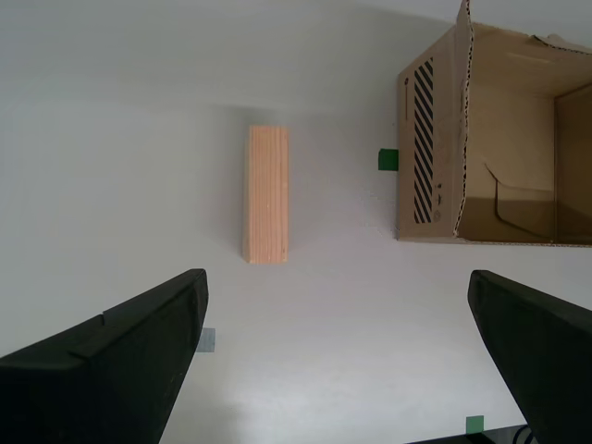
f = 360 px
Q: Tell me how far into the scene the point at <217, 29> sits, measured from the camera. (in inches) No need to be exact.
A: approx. 14 inches
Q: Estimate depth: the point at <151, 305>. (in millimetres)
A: approx. 78 millimetres
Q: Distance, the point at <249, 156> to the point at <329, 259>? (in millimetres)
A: approx. 143 millimetres
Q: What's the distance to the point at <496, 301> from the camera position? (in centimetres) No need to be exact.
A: approx. 9 centimetres
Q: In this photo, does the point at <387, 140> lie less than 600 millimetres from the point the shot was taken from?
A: yes
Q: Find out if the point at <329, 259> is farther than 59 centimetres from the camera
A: no
